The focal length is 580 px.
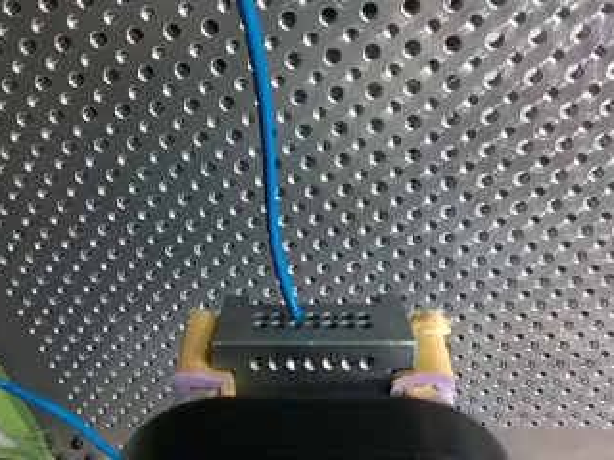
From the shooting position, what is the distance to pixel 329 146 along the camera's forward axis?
13.10 inches

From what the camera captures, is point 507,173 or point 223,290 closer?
point 507,173

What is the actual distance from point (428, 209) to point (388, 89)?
80 mm

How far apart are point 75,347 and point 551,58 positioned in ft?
1.26

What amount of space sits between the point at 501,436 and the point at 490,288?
167mm

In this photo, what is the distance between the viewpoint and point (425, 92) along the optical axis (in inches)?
11.94

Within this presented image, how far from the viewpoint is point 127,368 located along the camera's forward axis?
1.493 ft

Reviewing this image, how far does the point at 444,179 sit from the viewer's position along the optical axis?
1.095 ft

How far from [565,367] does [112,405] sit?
14.20 inches

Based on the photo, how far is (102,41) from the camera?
12.12 inches

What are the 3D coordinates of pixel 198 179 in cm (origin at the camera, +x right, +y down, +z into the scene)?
(-6.6, -3.1, 35.0)

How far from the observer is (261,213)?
360 millimetres

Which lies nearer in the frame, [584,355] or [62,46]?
[62,46]

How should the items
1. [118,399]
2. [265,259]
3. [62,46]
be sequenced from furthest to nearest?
[118,399] → [265,259] → [62,46]

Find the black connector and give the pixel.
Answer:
[311, 347]

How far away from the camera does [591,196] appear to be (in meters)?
0.33

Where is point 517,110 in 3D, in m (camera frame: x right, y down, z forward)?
(0.109, -0.062, 0.303)

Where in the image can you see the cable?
(269, 163)

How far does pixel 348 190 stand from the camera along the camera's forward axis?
0.35m
